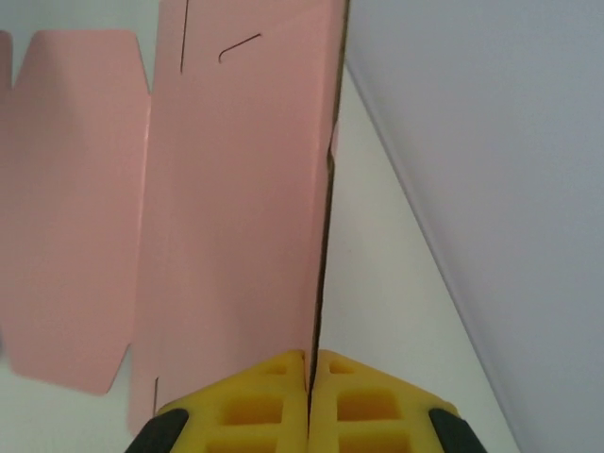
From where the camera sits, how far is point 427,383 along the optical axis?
0.486 metres

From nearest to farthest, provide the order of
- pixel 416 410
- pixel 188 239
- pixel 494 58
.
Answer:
pixel 416 410, pixel 188 239, pixel 494 58

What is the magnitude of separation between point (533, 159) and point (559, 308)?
0.205 meters

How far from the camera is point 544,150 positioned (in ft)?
1.537

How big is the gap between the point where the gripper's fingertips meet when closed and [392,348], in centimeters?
40.9

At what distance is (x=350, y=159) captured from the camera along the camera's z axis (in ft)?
1.797

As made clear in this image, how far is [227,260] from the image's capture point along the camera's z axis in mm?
166

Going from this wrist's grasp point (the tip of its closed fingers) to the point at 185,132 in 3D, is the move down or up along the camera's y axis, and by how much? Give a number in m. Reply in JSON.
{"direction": "up", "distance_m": 0.085}

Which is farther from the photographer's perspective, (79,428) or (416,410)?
(79,428)

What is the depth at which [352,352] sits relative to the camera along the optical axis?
43.0 cm

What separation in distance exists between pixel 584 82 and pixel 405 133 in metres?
0.247

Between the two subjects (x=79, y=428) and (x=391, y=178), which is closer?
(x=79, y=428)

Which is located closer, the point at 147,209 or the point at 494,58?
the point at 147,209

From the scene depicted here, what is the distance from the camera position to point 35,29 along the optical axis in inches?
13.09

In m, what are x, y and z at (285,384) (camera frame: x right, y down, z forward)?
(-0.004, 0.031, 0.073)

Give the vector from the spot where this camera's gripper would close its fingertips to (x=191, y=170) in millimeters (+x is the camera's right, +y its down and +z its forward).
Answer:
(-59, -65, 97)

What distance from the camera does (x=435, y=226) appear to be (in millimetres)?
607

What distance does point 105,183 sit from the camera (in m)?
0.237

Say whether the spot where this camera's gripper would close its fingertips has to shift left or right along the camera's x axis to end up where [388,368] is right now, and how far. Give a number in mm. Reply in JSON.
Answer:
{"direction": "right", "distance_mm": 104}

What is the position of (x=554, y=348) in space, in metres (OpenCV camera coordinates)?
(0.352, 0.172, 0.512)

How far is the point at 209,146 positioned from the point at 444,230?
1.656 feet

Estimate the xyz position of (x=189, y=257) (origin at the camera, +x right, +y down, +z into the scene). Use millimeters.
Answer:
(-59, 16, 191)

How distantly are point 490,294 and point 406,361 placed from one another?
0.630 feet

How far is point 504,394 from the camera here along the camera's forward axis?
578mm

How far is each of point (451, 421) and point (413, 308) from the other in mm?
484

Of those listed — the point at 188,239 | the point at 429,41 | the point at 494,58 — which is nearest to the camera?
the point at 188,239

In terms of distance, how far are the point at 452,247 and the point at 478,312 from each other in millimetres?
111
